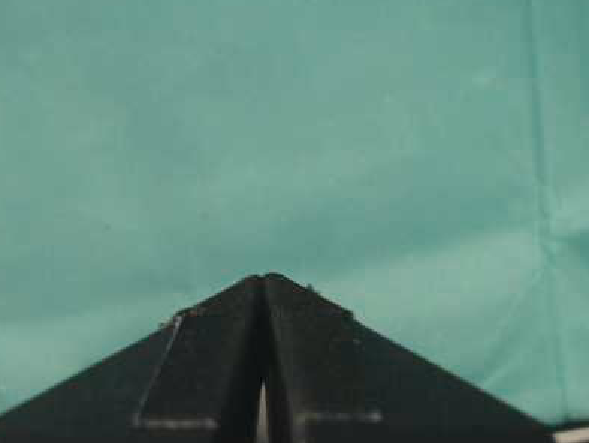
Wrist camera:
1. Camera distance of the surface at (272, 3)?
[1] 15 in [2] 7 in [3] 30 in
[1] 15 in
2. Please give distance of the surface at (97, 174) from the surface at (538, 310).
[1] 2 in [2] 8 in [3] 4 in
[2] 8 in
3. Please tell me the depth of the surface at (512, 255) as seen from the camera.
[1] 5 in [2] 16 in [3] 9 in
[2] 16 in
